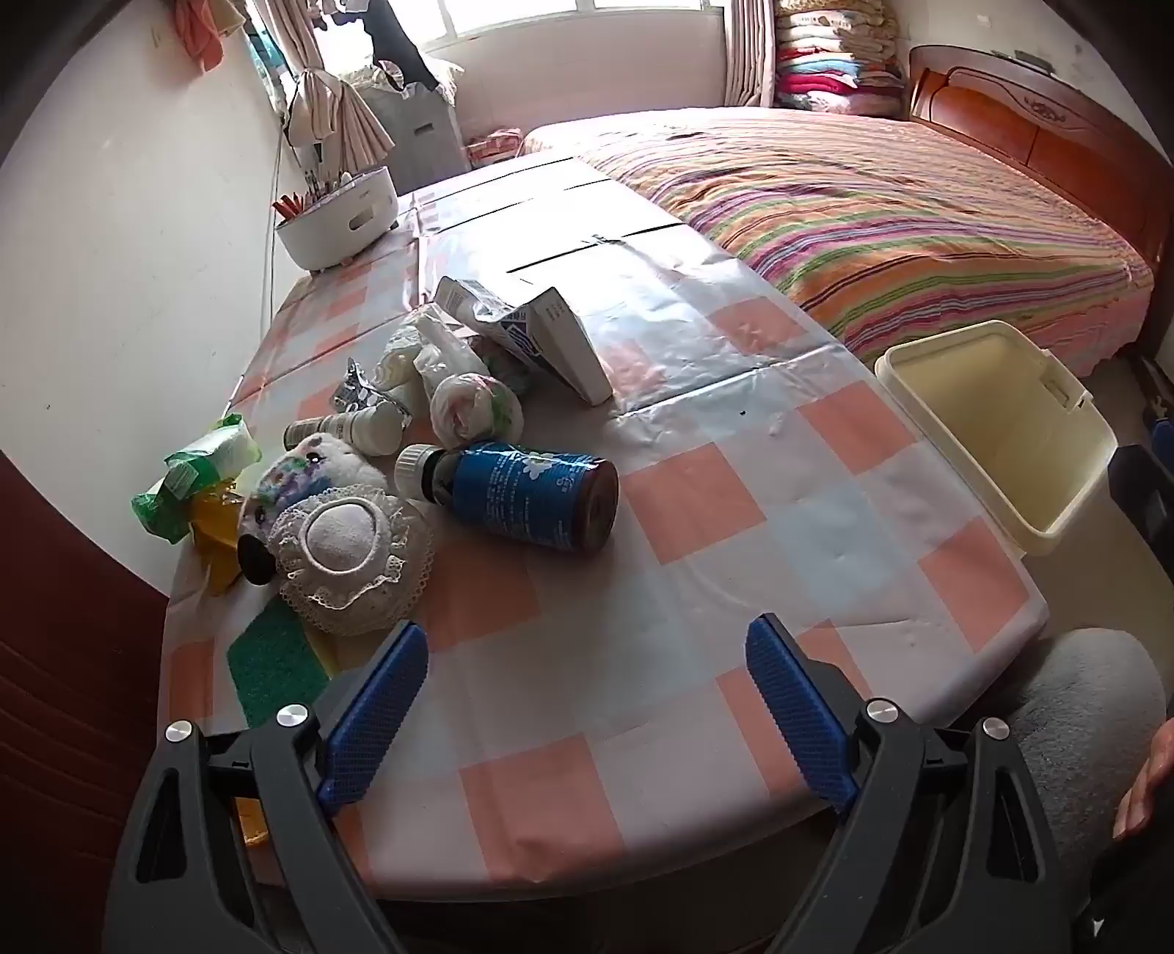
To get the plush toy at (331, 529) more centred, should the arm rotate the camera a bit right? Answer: no
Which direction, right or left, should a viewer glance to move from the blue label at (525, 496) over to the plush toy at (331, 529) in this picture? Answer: left
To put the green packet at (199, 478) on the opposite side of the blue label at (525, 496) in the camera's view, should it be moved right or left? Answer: right
